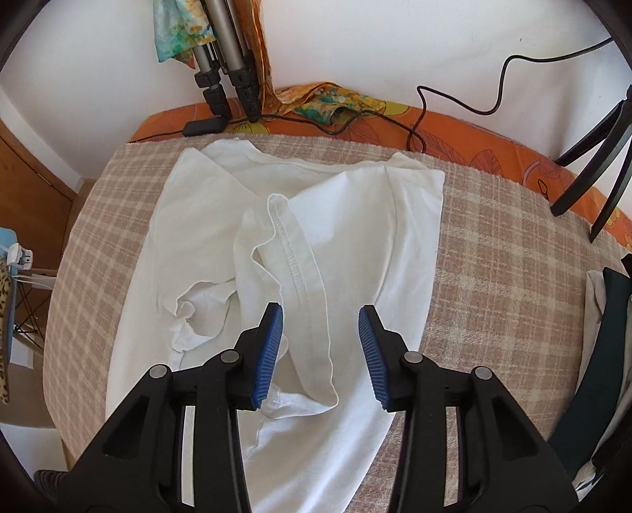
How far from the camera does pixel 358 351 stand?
5.34 inches

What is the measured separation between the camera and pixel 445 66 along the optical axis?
16.7 centimetres

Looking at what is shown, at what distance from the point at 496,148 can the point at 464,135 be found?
0.042 meters

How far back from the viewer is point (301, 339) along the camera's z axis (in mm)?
134

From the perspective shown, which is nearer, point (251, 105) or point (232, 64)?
point (232, 64)

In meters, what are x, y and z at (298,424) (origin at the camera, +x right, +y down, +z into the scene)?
(-0.012, 0.109, 0.123)

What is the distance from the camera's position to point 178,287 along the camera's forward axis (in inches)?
6.58

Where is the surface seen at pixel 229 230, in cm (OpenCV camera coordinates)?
(-6.9, -1.5, 18.3)

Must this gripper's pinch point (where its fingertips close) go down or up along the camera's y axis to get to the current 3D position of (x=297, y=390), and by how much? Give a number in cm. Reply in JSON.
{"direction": "down", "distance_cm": 5.0}

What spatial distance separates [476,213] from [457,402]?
161 mm

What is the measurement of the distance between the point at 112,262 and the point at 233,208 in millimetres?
178

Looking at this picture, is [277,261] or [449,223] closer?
[277,261]

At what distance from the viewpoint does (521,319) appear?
0.432ft

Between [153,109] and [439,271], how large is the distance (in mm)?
531

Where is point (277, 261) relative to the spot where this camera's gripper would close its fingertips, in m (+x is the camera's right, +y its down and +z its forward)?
(-0.025, -0.029, 0.018)

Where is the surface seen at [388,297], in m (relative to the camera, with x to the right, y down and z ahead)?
(0.044, 0.030, 0.144)

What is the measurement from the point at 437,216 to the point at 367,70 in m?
0.178

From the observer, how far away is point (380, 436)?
0.114m

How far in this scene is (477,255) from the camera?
0.157 meters

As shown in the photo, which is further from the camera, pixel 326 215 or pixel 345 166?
pixel 345 166

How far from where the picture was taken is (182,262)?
17.6cm

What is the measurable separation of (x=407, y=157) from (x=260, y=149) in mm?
141

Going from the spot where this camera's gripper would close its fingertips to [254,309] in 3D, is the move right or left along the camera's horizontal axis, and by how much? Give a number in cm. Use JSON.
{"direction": "left", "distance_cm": 4.0}

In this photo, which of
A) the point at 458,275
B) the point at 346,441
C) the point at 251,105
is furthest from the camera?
the point at 251,105

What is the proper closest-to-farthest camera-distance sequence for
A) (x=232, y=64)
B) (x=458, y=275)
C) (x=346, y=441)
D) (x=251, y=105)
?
(x=346, y=441)
(x=458, y=275)
(x=232, y=64)
(x=251, y=105)

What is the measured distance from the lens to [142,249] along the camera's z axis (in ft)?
0.629

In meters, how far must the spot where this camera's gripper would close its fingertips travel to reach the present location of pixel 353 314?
0.026
